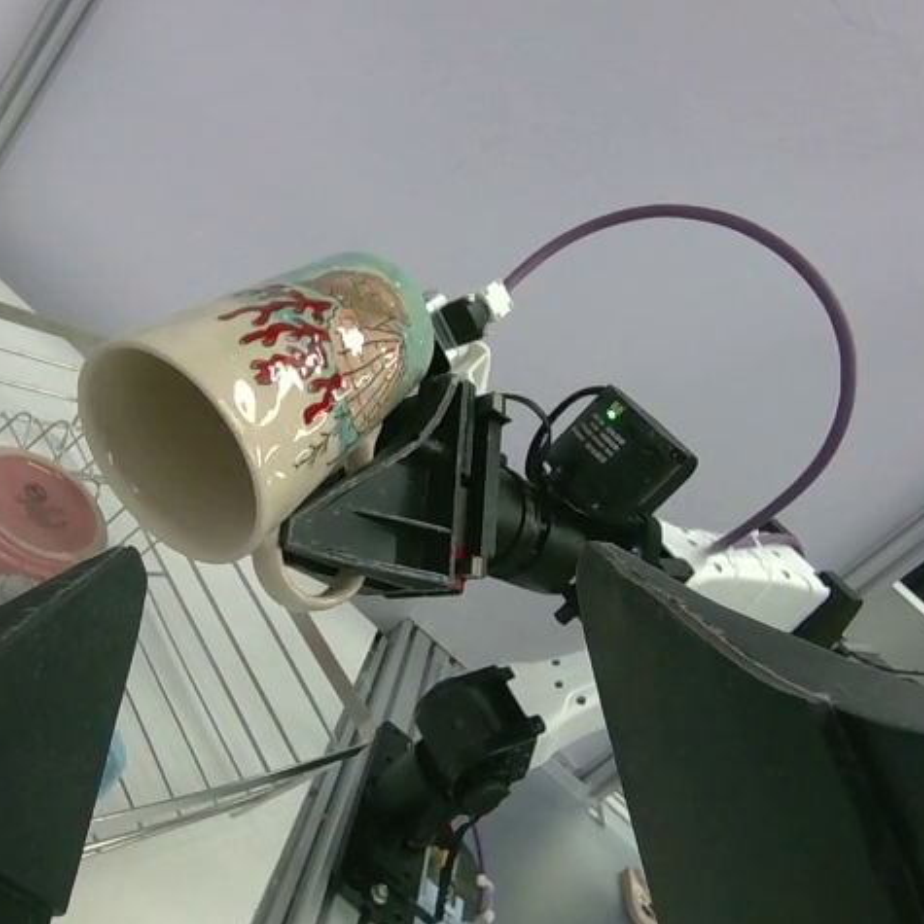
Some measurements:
Query: Would sliding the mug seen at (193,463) leftward in the image start closing the horizontal gap to the pink cup?
Result: yes
Query: Loading items starting from the right side of the image, is the pink cup loaded after or before the mug?
Result: after
